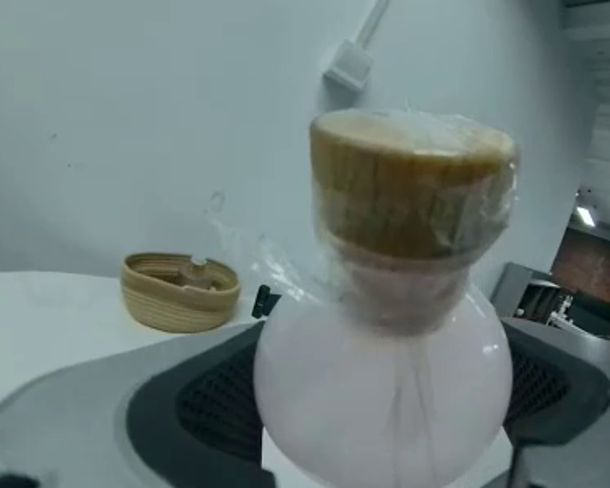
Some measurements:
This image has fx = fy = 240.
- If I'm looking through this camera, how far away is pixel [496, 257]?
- 88.8 centimetres
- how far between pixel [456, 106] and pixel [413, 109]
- 17.4 centimetres
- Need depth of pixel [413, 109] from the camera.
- 53.9 centimetres
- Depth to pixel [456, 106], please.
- 56.3 centimetres
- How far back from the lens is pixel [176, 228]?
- 51.1 centimetres
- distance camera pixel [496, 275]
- 93.4 centimetres
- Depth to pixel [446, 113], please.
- 56.4 centimetres
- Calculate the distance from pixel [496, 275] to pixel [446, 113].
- 83.3 centimetres
